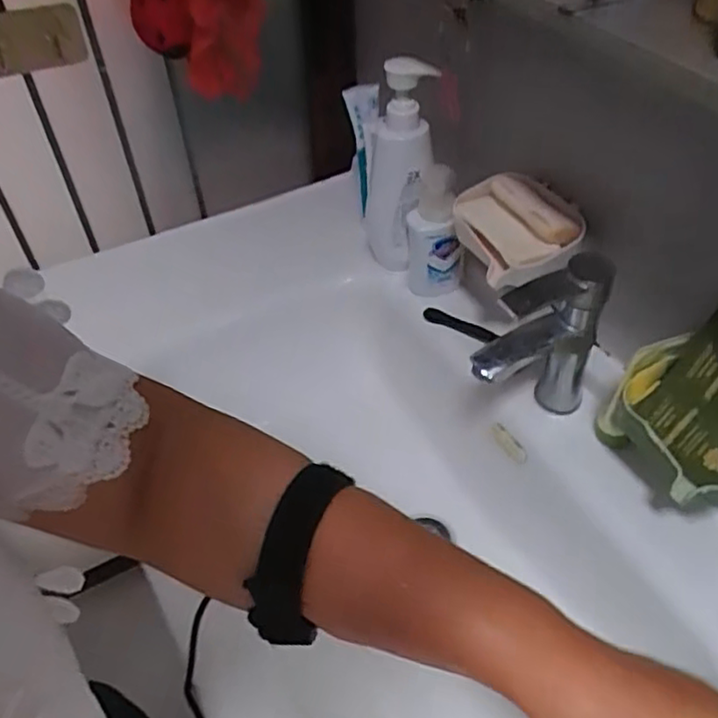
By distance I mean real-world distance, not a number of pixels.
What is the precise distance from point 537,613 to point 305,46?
2.564ft

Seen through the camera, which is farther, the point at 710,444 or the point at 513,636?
the point at 710,444

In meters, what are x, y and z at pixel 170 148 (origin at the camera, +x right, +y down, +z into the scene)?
(-0.232, -0.260, 0.844)

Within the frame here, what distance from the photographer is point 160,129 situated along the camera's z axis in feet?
2.690

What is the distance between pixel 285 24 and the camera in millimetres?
835

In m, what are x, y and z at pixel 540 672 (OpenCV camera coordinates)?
(0.074, 0.128, 0.265)

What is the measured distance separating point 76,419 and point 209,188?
686 mm

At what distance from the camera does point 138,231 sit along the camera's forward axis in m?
0.888

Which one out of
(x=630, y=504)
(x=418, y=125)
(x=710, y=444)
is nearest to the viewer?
(x=710, y=444)

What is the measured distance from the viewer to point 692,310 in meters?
0.574

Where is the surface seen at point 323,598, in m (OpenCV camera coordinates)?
(-0.016, 0.110, 0.305)

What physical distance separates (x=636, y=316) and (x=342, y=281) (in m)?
0.367

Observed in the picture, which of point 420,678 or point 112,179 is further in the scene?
point 112,179

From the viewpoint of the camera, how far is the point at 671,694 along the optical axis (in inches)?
10.59

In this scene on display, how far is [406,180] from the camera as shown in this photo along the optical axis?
2.393 ft

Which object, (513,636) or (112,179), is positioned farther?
(112,179)

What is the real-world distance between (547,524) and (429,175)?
0.385m

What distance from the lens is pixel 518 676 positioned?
0.880 ft

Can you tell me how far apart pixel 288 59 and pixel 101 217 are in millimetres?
320

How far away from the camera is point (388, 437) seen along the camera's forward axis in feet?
2.580

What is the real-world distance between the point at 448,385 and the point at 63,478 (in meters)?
0.528

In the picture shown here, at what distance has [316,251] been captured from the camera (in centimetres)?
86.2

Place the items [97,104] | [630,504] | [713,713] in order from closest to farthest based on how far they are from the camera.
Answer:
[713,713], [630,504], [97,104]
